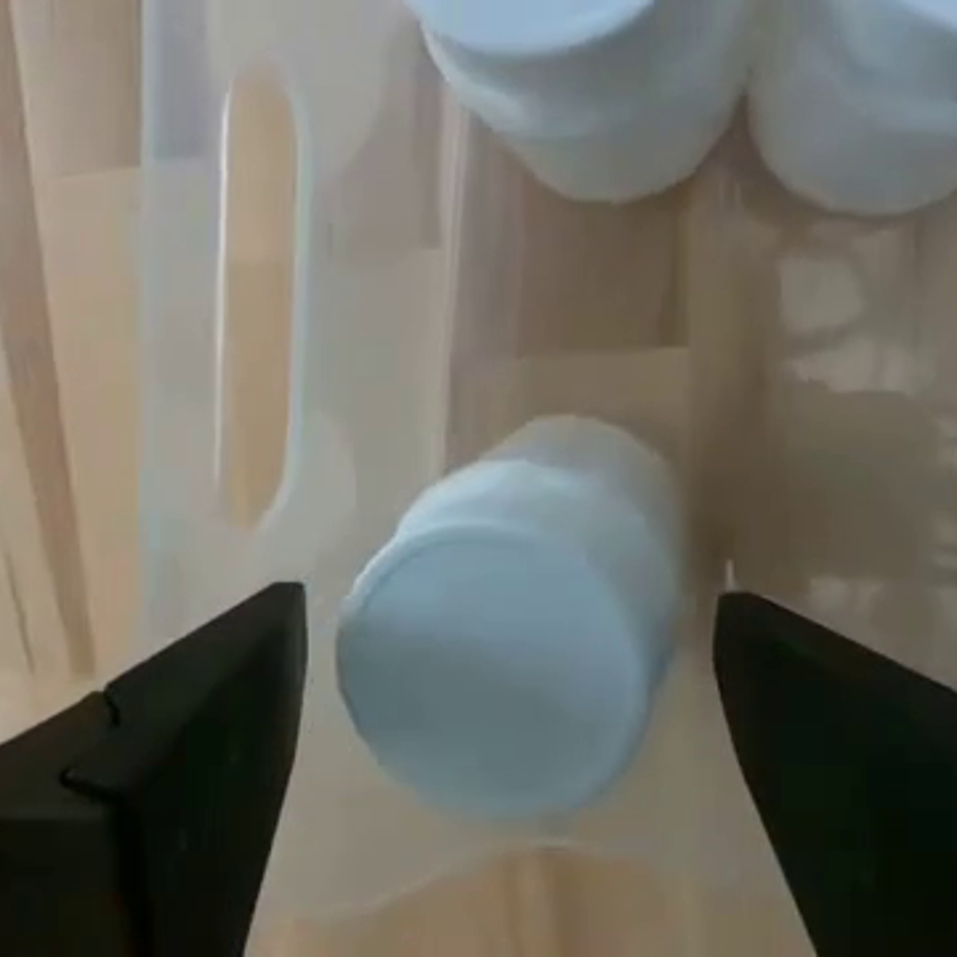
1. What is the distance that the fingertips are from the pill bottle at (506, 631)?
About 1.7 centimetres.
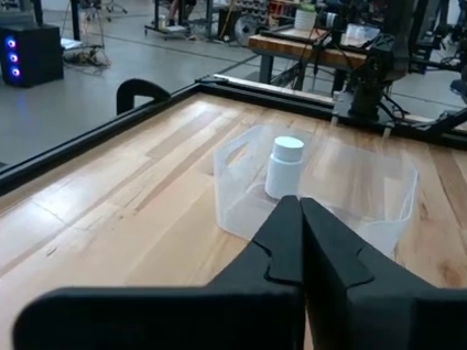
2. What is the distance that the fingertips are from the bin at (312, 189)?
About 38.7 centimetres.
